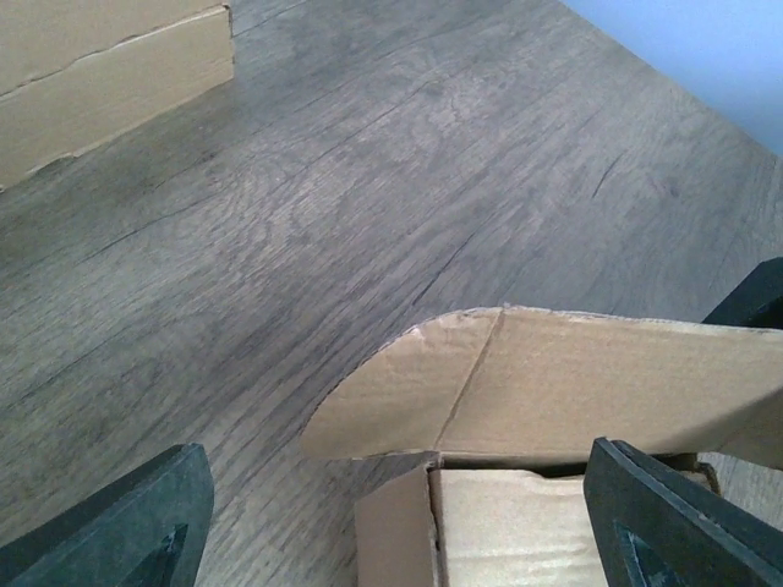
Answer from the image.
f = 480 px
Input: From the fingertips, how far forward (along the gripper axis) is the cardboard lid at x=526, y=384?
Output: 2.8 centimetres from the fingertips.
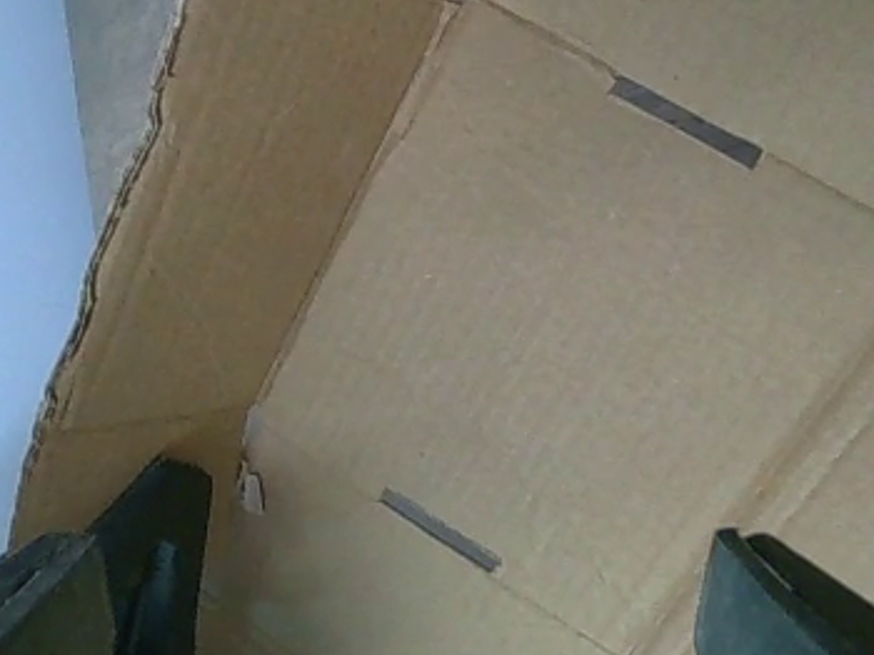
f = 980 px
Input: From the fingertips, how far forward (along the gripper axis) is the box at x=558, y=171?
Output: 12.3 centimetres from the fingertips.
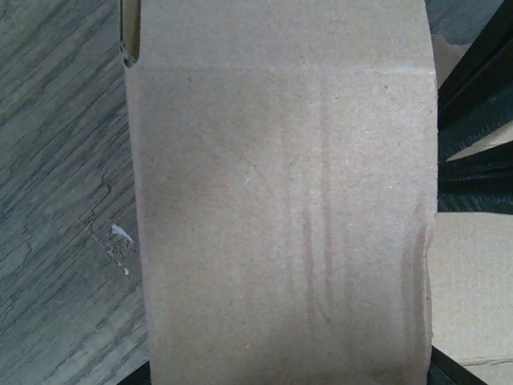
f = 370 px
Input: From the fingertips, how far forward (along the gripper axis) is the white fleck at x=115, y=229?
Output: 8.0 centimetres from the fingertips.
